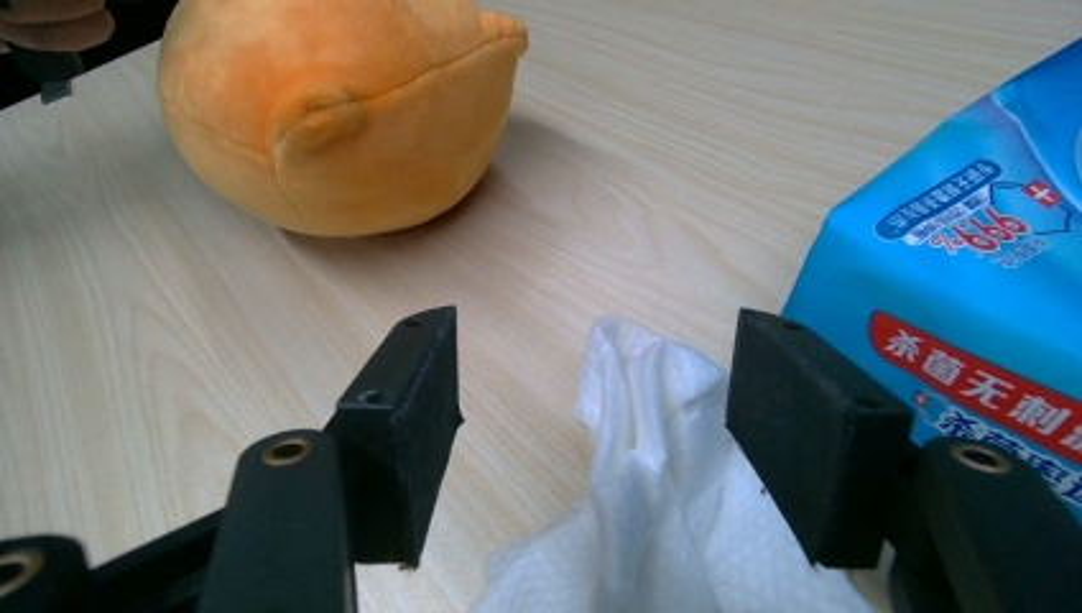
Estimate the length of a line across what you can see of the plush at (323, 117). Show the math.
Actual size ≈ 12.0 cm
Opposite edges: (164, 117), (503, 117)
Size in pixels = 503 − 164 = 339 px
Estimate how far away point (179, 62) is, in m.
0.184
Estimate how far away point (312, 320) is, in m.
0.223
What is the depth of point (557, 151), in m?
0.268
